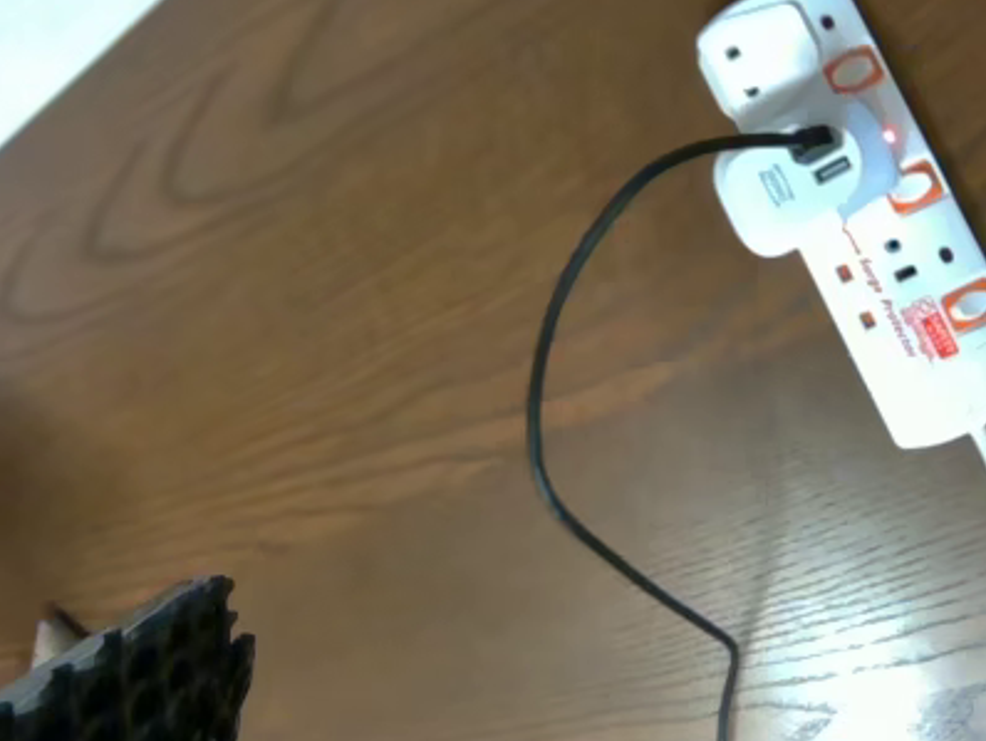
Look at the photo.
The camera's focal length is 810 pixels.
1. Moving forward 0.14 m along where it's aimed, does the hand stay short of the white adapter near <848, 204>?
Yes
2. How much left-right adjustment before the fingers are lined up with the white adapter near <848, 204> in m?
0.094 m right
